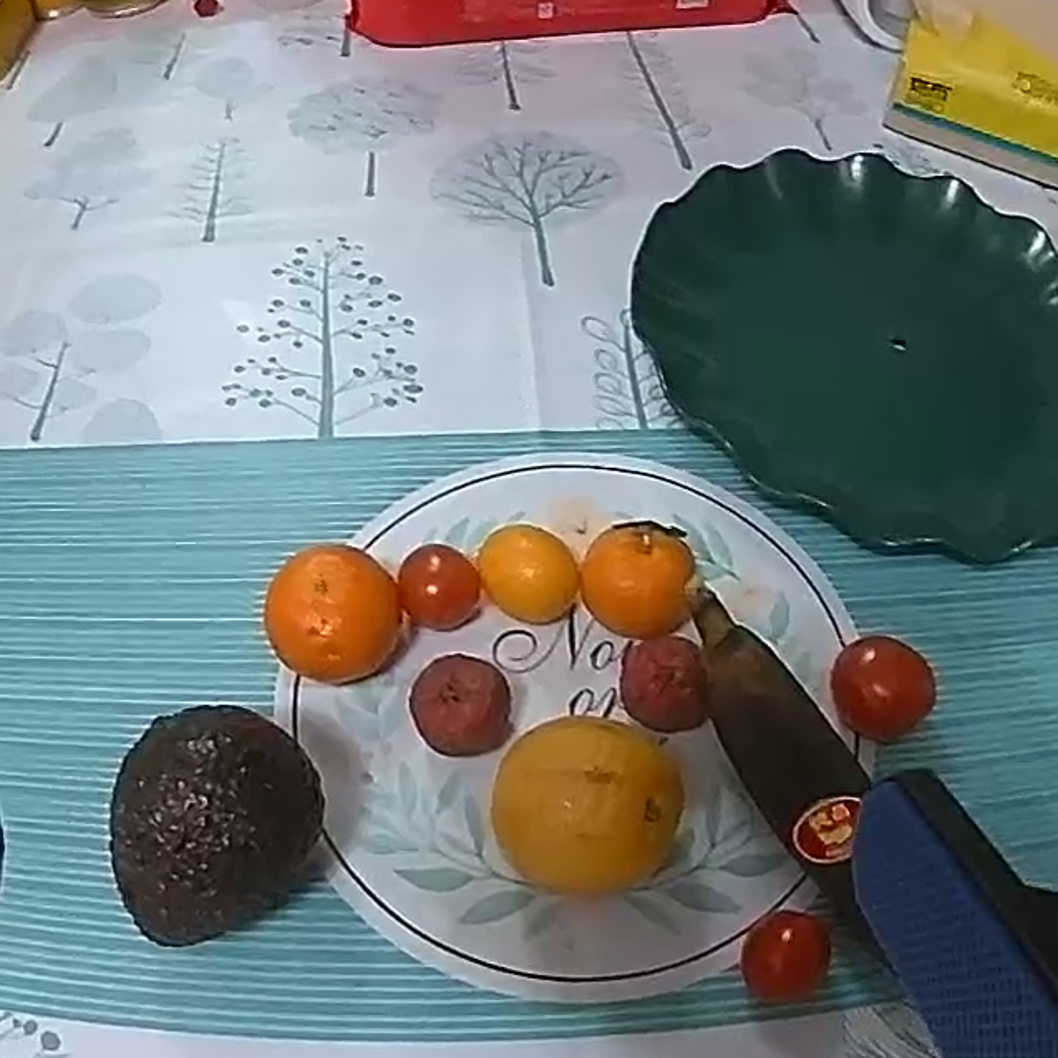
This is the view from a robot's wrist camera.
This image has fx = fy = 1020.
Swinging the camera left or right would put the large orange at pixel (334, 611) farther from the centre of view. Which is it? right
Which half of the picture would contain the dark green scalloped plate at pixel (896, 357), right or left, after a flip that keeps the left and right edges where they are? right
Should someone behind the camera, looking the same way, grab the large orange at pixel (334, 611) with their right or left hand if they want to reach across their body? right
